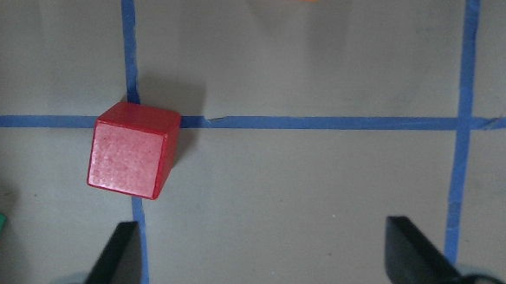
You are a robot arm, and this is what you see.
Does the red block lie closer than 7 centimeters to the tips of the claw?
no
